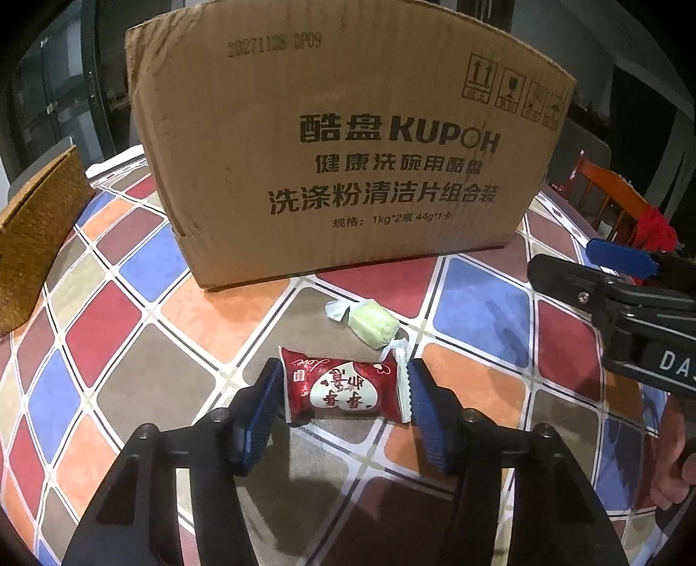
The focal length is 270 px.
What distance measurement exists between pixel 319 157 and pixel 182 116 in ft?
0.199

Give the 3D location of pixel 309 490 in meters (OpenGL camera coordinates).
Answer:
(-0.015, -0.083, -0.092)

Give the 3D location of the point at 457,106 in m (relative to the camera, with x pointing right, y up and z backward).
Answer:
(0.051, 0.086, -0.091)

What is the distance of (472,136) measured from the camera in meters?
0.105

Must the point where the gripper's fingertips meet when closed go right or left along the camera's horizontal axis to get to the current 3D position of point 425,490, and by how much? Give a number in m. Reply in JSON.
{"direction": "right", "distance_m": 0.036}

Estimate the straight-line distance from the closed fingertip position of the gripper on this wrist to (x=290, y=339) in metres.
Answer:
0.031

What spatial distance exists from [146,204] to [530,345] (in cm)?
36.8

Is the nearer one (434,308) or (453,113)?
(453,113)

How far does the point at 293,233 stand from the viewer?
0.133 meters

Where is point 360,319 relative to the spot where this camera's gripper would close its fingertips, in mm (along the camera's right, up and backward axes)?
(8, 23, -5)

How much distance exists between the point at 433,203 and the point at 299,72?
0.099 metres

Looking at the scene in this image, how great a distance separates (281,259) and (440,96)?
0.117m

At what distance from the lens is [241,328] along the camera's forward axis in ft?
0.457

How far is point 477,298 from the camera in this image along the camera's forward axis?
161 millimetres

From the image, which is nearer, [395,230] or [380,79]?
[380,79]

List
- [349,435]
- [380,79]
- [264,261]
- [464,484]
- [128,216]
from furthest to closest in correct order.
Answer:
1. [128,216]
2. [264,261]
3. [349,435]
4. [380,79]
5. [464,484]

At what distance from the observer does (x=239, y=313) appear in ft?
0.477

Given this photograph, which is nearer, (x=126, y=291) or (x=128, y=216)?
(x=126, y=291)

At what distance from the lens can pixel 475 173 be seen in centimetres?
12.5

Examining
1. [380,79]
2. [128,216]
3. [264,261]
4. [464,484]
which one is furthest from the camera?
[128,216]

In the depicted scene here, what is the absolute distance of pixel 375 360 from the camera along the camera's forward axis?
13.2 cm

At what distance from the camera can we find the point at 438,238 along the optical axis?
163 mm

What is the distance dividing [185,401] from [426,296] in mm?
150

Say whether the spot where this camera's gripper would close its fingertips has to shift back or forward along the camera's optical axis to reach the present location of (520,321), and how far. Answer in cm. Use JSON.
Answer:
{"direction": "forward", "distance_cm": 2.1}

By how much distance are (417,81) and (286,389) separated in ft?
0.470

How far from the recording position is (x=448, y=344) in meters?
0.140

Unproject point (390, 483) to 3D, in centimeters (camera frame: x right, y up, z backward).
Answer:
(2.0, -8.2, -9.5)
